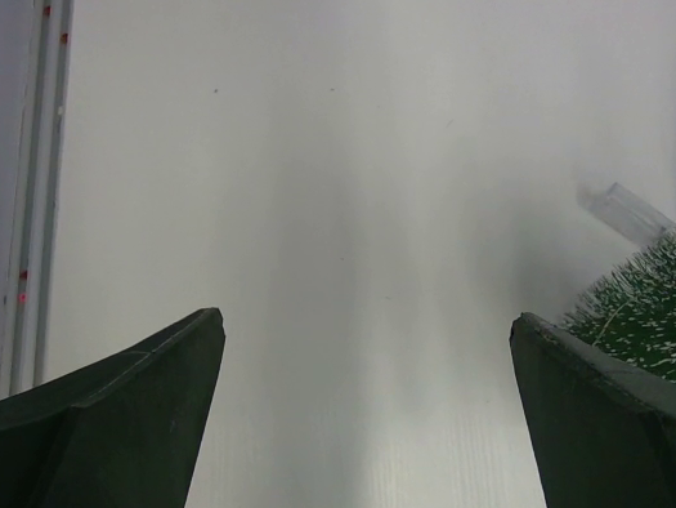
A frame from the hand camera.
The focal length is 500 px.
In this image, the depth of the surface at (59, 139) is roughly 48.8 cm.
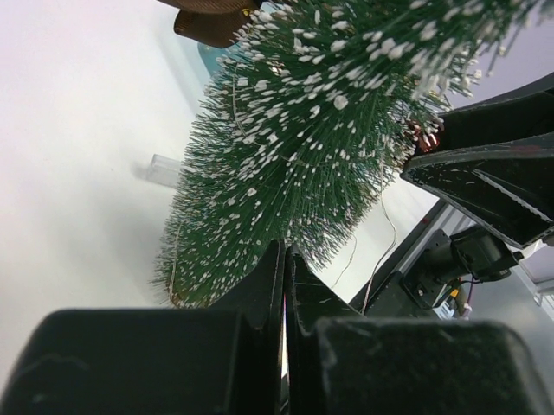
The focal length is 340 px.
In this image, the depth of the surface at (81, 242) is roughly 34.3 cm.
